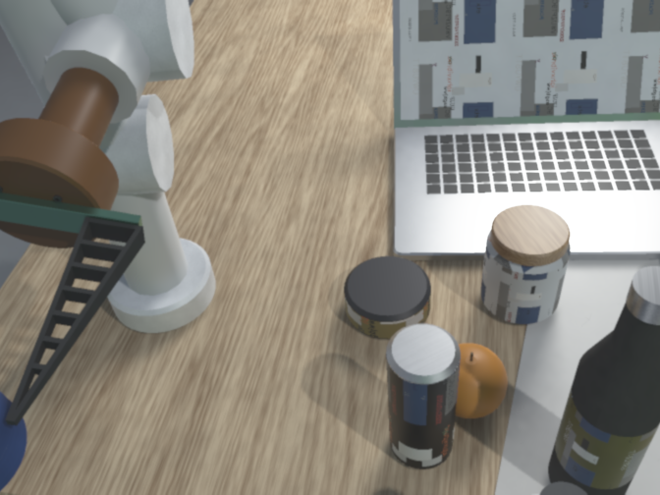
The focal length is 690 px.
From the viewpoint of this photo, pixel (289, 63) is 1.049m away.
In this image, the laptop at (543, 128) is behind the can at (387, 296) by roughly 0.199m.
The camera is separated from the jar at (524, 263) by 0.609m.
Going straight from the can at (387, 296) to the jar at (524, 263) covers 0.132m.
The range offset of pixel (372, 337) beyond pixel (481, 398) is 0.107m.
